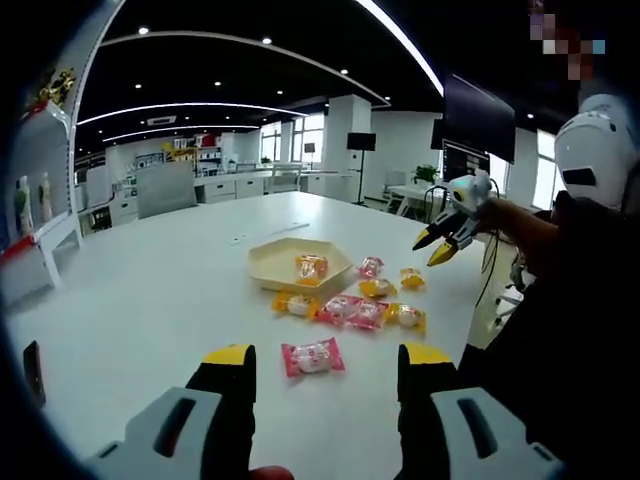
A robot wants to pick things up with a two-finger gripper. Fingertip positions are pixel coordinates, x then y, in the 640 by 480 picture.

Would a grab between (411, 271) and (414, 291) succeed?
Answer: Yes

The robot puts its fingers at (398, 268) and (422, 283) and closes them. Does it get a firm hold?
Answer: No

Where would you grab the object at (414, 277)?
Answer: [[394, 282], [427, 285]]

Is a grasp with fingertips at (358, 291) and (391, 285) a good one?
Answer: Yes

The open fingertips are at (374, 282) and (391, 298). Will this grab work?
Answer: Yes

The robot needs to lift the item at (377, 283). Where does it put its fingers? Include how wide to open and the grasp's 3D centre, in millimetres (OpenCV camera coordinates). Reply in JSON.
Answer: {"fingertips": [[359, 280], [372, 303]], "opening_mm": 72, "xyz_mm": [71, 86, 372]}

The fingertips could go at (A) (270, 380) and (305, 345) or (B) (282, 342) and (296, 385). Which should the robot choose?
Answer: B

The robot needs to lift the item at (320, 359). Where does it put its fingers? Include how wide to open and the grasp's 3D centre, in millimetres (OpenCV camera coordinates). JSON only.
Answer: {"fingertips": [[275, 360], [346, 357]], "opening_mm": 86, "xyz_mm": [-19, 139, 225]}

